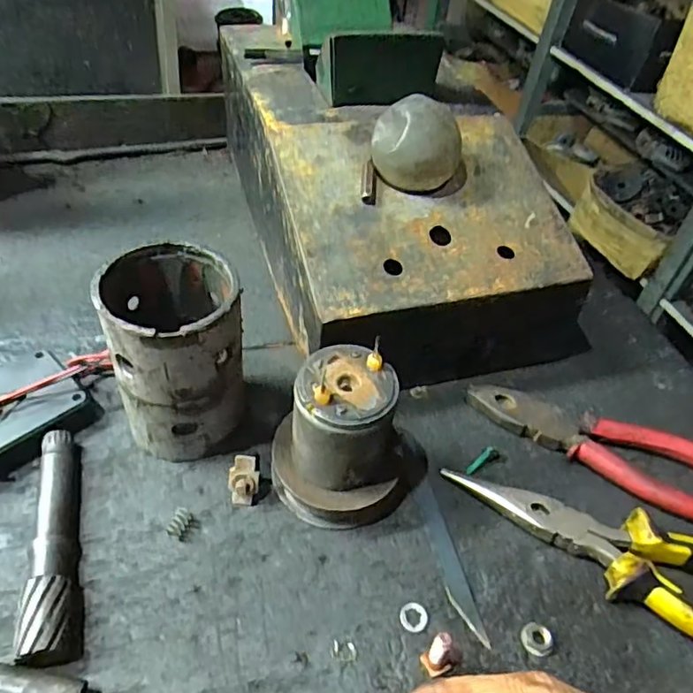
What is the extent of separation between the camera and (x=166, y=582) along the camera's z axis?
290 millimetres

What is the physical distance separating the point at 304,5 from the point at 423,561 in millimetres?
423

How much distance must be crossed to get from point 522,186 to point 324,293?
0.168 meters

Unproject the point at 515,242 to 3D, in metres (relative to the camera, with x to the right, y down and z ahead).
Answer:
(0.108, -0.066, 0.371)

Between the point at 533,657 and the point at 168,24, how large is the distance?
1.969 ft

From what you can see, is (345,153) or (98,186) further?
(98,186)

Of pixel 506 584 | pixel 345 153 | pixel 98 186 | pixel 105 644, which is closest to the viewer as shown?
pixel 105 644

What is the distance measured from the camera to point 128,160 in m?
0.572

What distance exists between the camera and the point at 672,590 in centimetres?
28.8

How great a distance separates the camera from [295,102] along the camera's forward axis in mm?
413

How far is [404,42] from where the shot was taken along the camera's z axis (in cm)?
38.9

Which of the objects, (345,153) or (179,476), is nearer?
(179,476)

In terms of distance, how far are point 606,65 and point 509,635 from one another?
4.770 ft

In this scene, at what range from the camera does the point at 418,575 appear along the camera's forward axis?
0.994ft

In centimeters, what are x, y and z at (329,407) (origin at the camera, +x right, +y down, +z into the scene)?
(-0.8, 2.8, 26.8)

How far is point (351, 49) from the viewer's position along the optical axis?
0.390 meters

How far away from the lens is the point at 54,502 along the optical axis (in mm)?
296

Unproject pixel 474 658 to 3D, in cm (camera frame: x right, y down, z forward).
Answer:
(6.1, 15.0, 27.9)

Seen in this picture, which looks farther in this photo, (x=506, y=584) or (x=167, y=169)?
(x=167, y=169)

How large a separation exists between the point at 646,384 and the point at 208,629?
335 millimetres

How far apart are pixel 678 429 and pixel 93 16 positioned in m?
0.606

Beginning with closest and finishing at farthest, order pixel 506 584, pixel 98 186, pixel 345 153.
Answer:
1. pixel 506 584
2. pixel 345 153
3. pixel 98 186

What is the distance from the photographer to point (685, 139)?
1.150 m
